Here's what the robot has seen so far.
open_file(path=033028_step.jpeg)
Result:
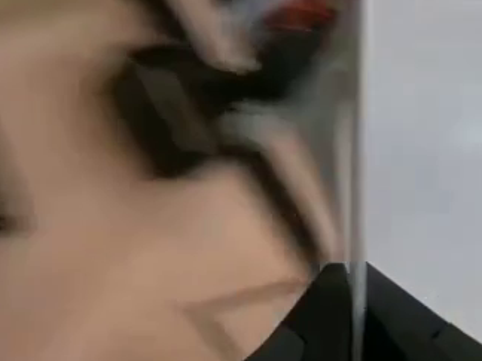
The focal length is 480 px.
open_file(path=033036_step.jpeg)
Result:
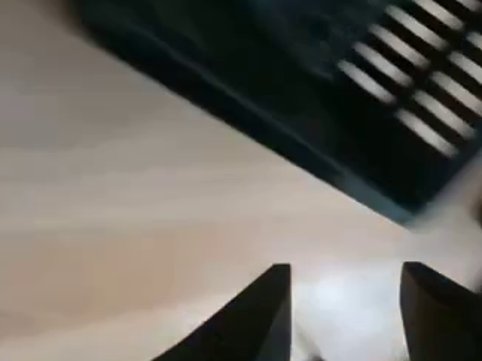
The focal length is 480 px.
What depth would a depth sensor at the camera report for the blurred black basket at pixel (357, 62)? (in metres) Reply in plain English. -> Around 0.144 m.
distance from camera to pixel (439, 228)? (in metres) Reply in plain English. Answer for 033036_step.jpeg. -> Its depth is about 0.286 m.
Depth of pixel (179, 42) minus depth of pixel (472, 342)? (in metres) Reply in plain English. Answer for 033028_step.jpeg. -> By about 0.614 m.
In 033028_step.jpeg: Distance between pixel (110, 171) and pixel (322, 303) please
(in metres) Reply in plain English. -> ~0.460 m
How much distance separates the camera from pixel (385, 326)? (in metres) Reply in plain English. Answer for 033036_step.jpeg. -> Maybe 0.360 m.
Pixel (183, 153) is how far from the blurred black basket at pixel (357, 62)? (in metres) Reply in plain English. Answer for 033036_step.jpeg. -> That's roughly 0.059 m.
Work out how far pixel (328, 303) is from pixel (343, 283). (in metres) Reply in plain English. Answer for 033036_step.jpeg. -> About 0.017 m, straight-line.
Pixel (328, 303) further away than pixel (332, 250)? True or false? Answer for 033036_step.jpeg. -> true
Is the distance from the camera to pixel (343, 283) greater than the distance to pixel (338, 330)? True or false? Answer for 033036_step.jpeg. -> false
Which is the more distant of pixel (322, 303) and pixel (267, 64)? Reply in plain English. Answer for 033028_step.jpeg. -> Pixel (267, 64) is deeper.
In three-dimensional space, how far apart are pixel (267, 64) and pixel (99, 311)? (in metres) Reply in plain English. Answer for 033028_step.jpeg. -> 0.350 m or so.
